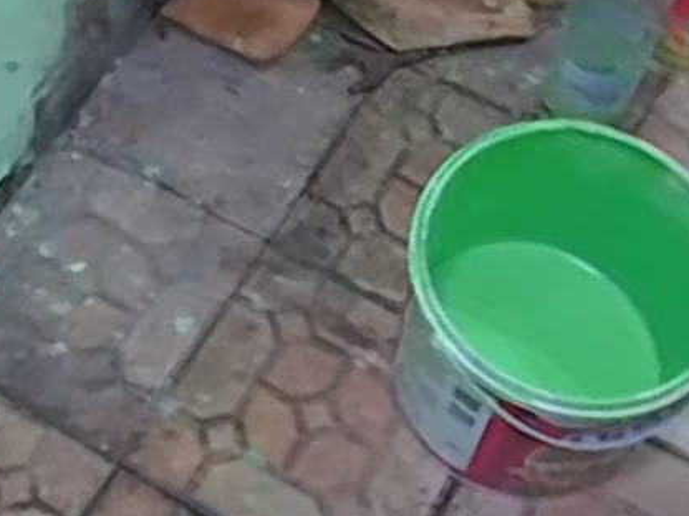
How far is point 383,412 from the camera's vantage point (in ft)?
2.770

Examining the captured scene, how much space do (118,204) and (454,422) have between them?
322mm

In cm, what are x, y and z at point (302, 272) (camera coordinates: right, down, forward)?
(-3.2, 1.0, 88.9)

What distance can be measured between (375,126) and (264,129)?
8.9cm

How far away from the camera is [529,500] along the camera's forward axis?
2.707ft

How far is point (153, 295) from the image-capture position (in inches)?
34.23

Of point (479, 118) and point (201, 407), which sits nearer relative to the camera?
point (201, 407)

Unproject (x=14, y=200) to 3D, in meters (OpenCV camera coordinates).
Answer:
(-0.257, -0.044, 0.898)

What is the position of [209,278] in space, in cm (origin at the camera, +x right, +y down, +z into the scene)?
(-10.1, 1.5, 87.8)

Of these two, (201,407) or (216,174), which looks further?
(216,174)

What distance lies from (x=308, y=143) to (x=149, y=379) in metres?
0.233

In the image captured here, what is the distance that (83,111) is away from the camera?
926mm

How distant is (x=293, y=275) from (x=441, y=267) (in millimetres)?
111

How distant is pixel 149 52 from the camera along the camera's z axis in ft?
3.183

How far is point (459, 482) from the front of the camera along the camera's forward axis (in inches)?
32.58

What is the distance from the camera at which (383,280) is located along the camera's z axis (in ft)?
2.899

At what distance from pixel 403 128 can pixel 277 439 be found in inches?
10.80

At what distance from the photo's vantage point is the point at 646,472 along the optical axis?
0.836 meters

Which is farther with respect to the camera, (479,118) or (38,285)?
(479,118)

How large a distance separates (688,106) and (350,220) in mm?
292

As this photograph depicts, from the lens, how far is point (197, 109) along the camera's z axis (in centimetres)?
95.2
